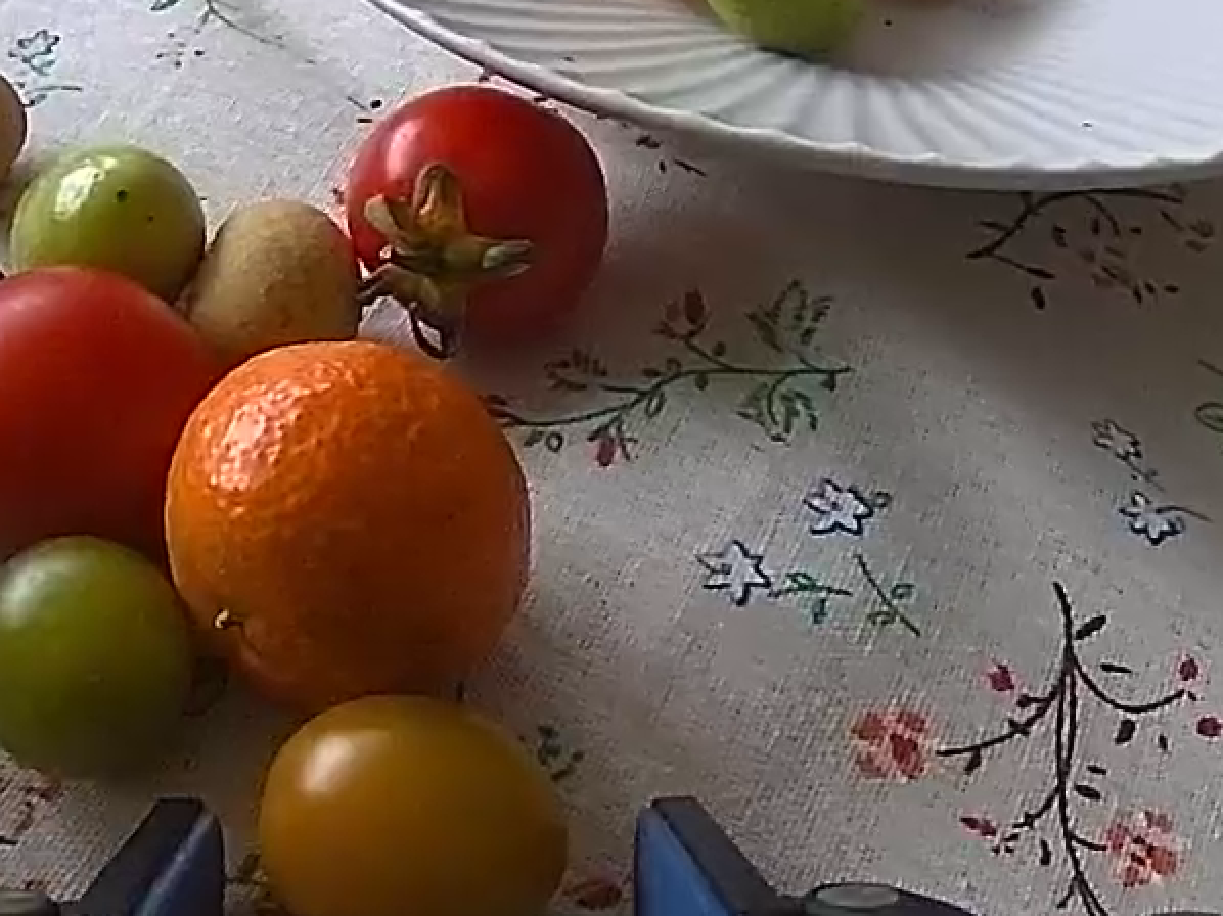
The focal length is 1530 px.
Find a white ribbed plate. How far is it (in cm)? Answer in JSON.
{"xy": [1152, 72], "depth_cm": 21.6}
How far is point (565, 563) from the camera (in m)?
0.192
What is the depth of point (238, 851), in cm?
16.9
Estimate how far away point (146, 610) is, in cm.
16.6
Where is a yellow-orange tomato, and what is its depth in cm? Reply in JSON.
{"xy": [410, 827], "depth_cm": 14.8}
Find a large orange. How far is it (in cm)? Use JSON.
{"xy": [344, 524], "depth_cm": 15.6}
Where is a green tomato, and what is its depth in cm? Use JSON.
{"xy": [80, 651], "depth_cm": 16.3}
